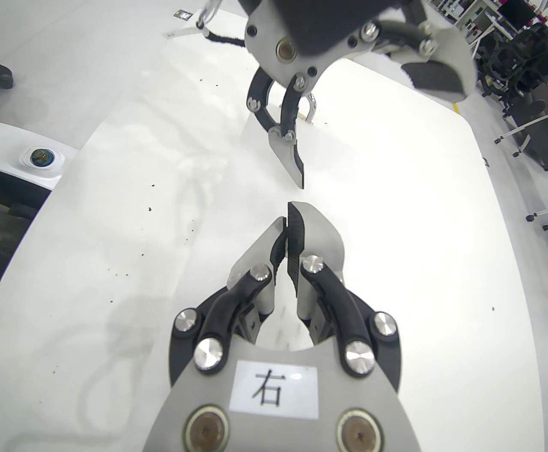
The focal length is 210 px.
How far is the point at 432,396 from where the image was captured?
0.565ft

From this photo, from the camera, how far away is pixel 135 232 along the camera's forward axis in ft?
0.546

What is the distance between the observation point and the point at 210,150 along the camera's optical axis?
0.221 m

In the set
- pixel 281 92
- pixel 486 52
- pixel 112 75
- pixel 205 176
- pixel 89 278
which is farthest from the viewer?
pixel 486 52

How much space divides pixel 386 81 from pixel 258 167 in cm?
35.0

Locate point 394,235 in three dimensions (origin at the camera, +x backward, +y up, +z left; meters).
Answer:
(-0.237, -0.025, -0.135)

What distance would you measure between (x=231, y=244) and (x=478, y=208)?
37.5cm

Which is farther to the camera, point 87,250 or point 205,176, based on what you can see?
point 205,176

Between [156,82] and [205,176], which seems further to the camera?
[156,82]

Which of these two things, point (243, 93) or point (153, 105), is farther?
point (243, 93)

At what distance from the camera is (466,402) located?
17.7 centimetres

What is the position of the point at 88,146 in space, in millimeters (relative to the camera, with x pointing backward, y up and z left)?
(-186, 66, 187)

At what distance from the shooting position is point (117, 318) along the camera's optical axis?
139 millimetres

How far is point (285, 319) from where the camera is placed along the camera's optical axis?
16.7cm

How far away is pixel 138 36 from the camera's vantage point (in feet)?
3.755

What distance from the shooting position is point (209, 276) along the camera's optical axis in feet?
0.549

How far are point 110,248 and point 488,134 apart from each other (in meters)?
3.277

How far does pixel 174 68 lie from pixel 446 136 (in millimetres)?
463

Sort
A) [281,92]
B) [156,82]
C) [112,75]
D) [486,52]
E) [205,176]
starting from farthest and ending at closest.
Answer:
[486,52] > [112,75] > [281,92] > [156,82] > [205,176]

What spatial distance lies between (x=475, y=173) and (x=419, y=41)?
0.352 metres

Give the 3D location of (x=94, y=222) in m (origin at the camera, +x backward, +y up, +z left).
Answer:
(-0.161, -0.008, 0.154)

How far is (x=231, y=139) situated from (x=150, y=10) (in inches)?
73.45

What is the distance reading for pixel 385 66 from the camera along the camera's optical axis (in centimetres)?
200.3
